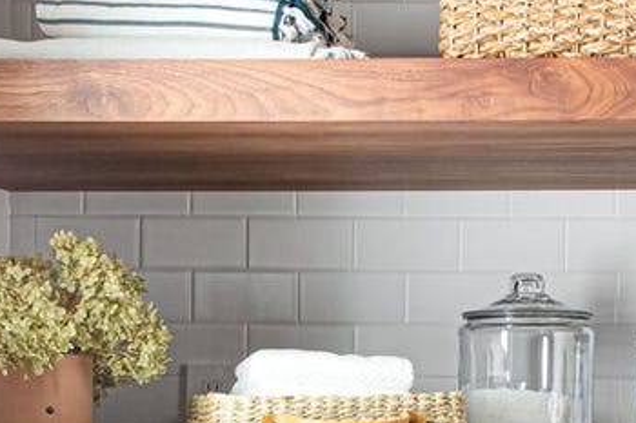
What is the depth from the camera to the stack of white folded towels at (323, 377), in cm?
174.0
